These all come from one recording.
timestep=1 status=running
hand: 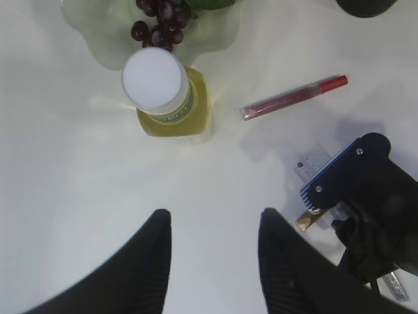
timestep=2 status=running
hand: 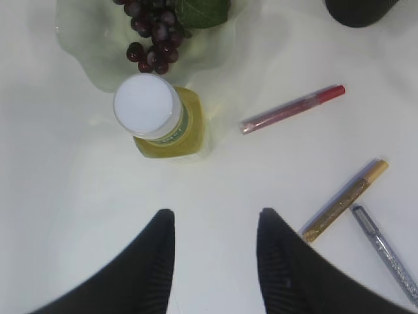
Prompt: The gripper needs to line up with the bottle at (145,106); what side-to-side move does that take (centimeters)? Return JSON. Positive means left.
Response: {"left_cm": 4.2}

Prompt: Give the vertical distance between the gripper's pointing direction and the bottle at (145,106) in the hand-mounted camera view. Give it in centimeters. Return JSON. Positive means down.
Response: {"down_cm": -2.5}

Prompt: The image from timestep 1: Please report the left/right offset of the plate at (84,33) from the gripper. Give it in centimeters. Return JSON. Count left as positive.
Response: {"left_cm": 14.1}

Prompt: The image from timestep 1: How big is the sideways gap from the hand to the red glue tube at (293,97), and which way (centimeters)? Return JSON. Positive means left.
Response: {"left_cm": -9.8}

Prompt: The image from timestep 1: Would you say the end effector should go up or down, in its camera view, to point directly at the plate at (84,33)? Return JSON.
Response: {"value": "up"}

